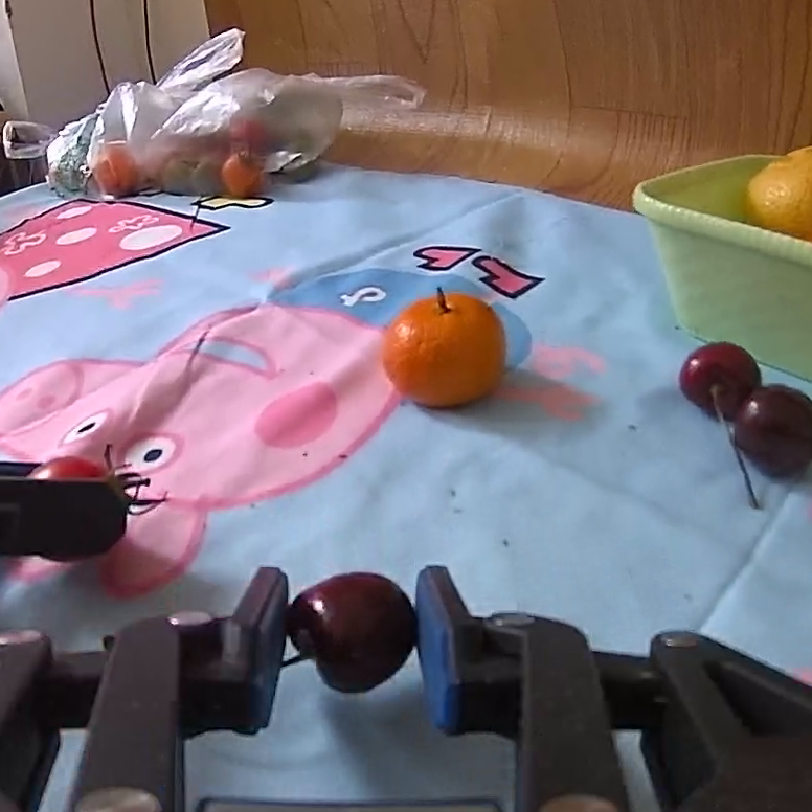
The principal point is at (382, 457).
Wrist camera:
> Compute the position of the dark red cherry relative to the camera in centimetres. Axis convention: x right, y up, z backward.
(0.0, -4.0, -13.4)
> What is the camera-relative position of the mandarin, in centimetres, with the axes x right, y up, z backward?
(3.0, 1.8, -25.0)
